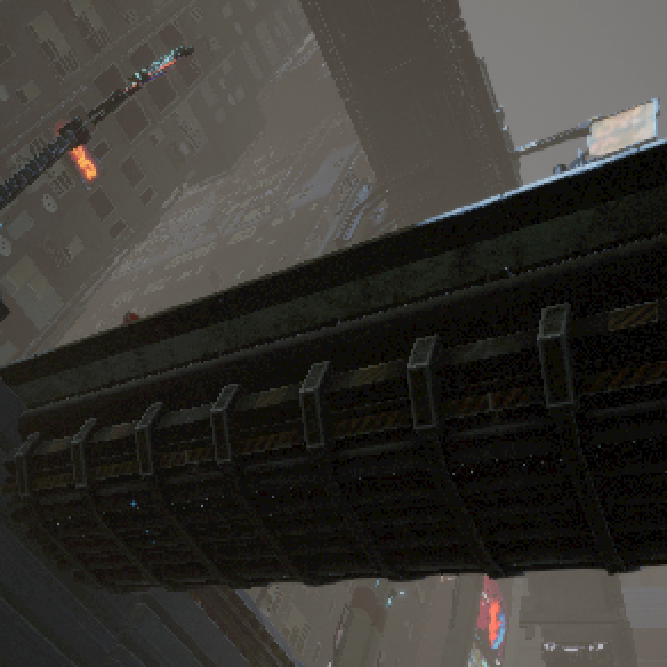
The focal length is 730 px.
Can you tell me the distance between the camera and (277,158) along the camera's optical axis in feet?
197

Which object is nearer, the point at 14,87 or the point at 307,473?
the point at 307,473

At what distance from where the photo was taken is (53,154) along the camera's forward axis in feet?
53.4

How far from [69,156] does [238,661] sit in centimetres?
2057

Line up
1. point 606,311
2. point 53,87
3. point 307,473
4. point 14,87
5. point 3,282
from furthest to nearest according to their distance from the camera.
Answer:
point 53,87 > point 14,87 > point 3,282 > point 307,473 > point 606,311

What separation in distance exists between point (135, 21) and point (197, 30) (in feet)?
10.1

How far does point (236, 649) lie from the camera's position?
15.2 m

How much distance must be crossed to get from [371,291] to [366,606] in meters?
23.4

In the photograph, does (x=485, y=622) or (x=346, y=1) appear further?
(x=485, y=622)

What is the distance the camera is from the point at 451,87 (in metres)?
34.3

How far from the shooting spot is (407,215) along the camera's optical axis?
36846 millimetres

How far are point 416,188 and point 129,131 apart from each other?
13.5 m

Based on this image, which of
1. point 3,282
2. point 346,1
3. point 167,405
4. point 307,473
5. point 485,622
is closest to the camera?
point 307,473

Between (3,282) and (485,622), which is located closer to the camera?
(3,282)

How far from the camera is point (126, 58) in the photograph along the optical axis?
32963mm

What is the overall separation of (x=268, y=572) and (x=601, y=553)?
444cm

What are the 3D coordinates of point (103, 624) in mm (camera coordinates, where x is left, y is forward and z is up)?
(4256, 12434, -5379)

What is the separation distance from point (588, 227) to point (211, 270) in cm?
4093

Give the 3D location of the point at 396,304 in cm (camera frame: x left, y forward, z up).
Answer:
(-72, 923, 27)

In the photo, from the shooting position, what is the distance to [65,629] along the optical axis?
37.5 ft

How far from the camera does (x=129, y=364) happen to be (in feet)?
36.4

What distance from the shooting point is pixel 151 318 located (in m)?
10.4

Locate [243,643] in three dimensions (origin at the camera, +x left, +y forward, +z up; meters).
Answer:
(2.13, 16.24, -7.37)
